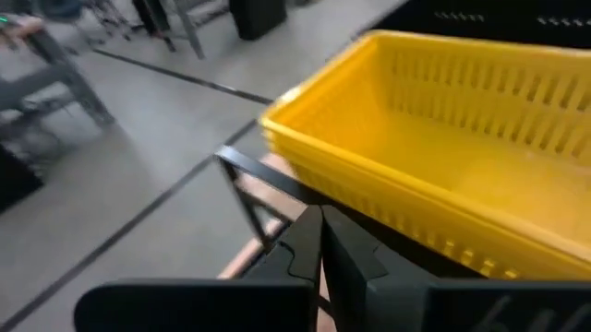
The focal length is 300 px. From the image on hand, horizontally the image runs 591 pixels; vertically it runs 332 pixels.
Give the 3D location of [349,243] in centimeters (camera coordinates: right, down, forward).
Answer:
(1.3, 1.9, 7.3)

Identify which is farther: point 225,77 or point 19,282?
point 225,77

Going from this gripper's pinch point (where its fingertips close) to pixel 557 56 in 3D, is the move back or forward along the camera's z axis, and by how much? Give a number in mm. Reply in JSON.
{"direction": "forward", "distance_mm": 58}

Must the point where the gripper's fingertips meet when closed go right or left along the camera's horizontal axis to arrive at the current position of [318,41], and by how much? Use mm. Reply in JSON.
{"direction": "right", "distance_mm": 192}

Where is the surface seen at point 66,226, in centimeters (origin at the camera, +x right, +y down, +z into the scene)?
(-136.9, 34.5, 175.8)

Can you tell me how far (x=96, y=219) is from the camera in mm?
1747

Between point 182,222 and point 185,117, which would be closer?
point 182,222

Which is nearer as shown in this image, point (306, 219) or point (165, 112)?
point (306, 219)

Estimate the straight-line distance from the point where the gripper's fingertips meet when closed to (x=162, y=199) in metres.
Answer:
1.820

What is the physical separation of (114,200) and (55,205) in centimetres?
46.4

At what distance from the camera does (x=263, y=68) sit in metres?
2.696

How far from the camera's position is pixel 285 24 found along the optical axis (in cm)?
341.4

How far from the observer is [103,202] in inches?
72.54

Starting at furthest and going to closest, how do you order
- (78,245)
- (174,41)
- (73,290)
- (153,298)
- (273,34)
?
(174,41) → (273,34) → (78,245) → (73,290) → (153,298)

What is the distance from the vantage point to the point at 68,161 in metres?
2.275

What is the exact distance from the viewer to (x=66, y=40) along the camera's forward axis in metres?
3.791

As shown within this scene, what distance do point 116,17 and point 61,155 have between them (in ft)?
8.530

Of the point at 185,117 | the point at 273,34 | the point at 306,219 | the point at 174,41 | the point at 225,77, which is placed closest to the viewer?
the point at 306,219

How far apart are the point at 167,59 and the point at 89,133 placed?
4.228 feet

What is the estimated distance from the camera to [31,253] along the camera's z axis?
5.447 ft

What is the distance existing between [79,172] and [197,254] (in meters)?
1.355

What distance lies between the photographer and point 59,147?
95.06 inches

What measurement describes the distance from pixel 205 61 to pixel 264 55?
2.175 feet

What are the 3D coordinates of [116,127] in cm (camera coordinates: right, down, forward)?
(-151.8, -34.3, 249.6)

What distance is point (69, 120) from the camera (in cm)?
278.4

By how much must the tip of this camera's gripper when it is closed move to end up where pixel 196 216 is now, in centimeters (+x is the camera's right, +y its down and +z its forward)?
(-54.9, 23.6, 148.3)

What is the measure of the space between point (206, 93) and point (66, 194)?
1.273 meters
